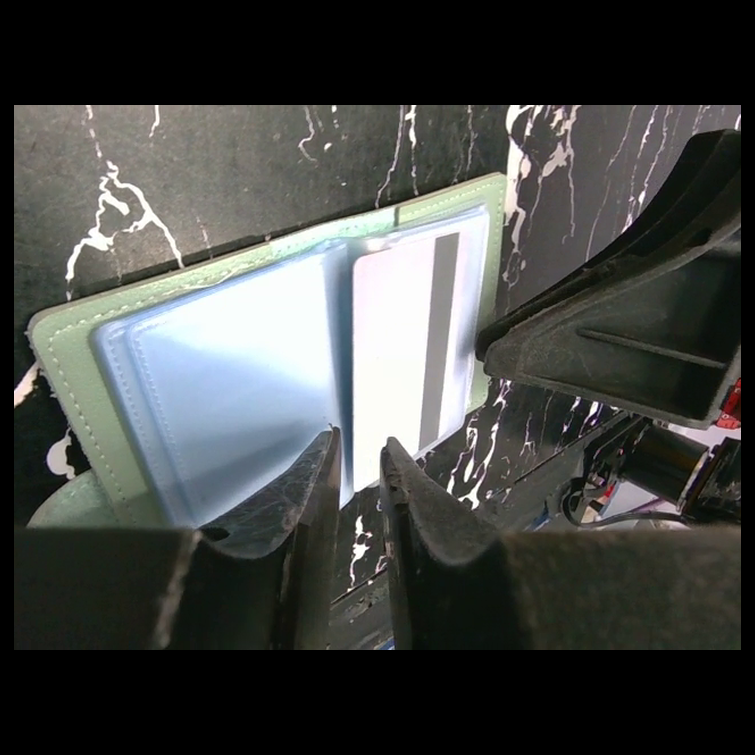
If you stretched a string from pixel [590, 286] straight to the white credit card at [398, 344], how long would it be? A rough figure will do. 8 cm.
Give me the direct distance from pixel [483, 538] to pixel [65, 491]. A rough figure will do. 10 cm.
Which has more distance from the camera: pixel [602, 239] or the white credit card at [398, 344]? Pixel [602, 239].
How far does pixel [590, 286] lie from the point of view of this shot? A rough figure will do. 18 cm.
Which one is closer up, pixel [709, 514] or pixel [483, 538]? Pixel [483, 538].
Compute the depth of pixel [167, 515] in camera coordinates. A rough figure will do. 13 cm.
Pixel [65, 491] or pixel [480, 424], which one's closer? Pixel [65, 491].
